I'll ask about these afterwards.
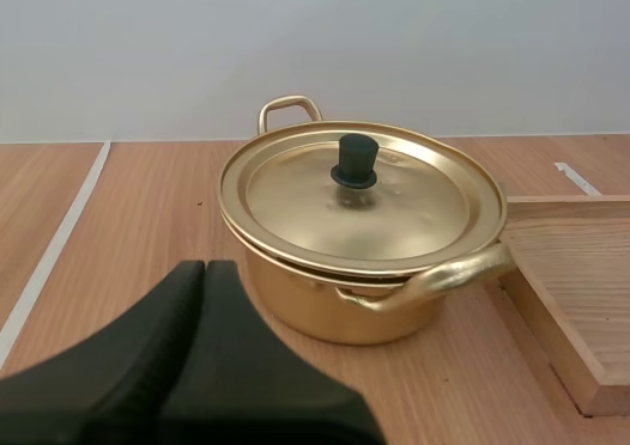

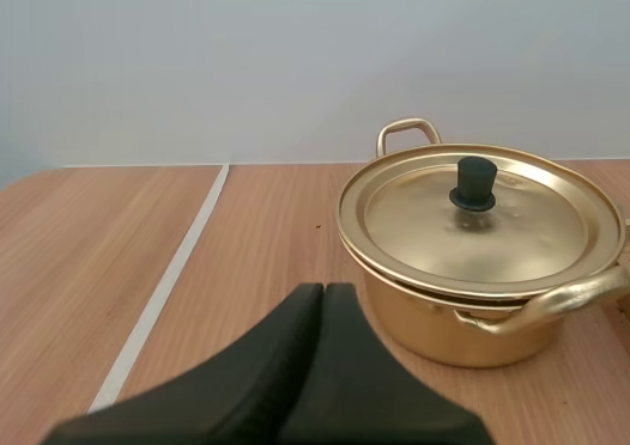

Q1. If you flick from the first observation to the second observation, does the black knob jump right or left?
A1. Right

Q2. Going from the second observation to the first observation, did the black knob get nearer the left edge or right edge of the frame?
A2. Left edge

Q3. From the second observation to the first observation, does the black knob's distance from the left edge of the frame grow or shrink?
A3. Shrink

